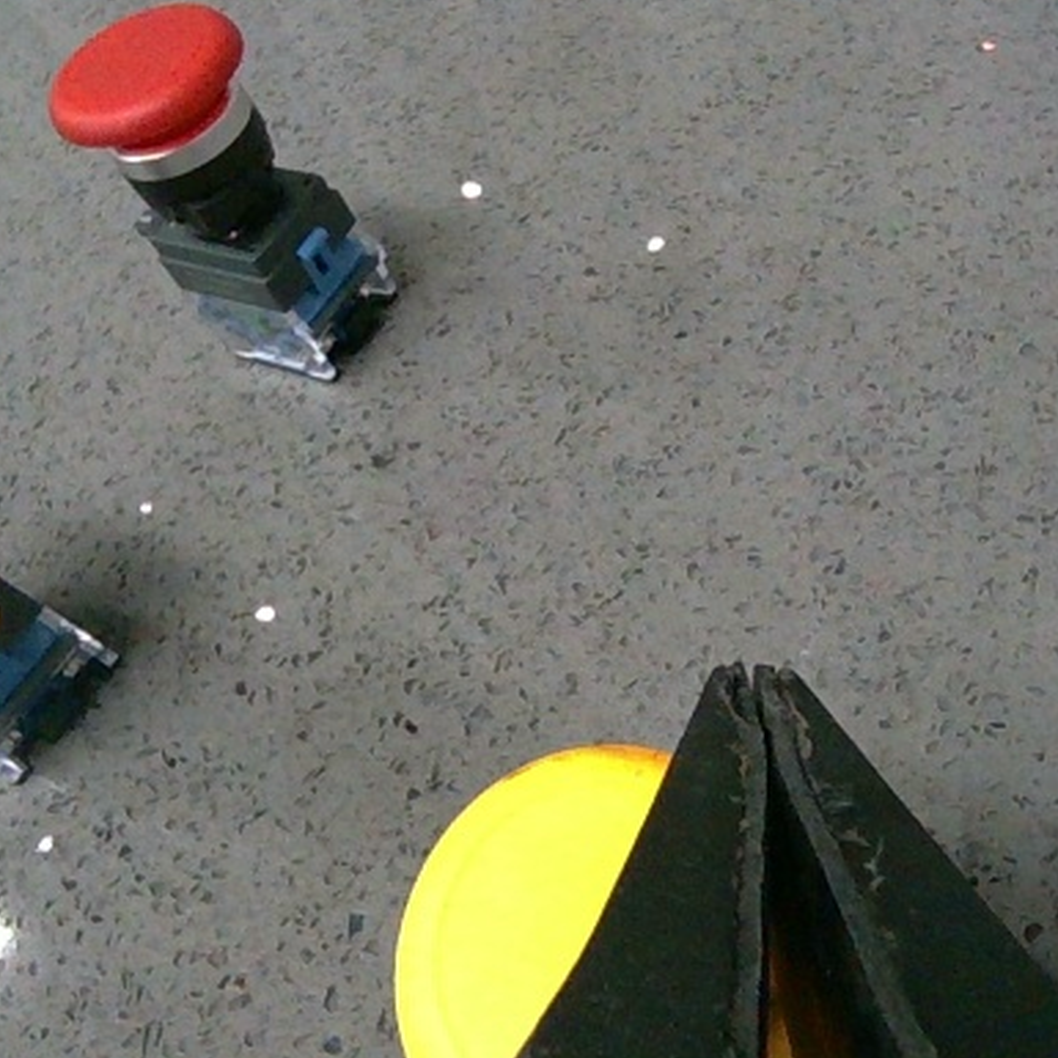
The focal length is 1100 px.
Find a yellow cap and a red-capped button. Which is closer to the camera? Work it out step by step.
Yellow cap: pixel (518, 883), depth ≈ 9.6 cm
Red-capped button: pixel (144, 83), depth ≈ 19.4 cm
Compare the depths: 9.6 < 19.4
Answer: yellow cap
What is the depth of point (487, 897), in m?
0.10
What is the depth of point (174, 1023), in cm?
16.9
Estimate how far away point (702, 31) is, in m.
0.28
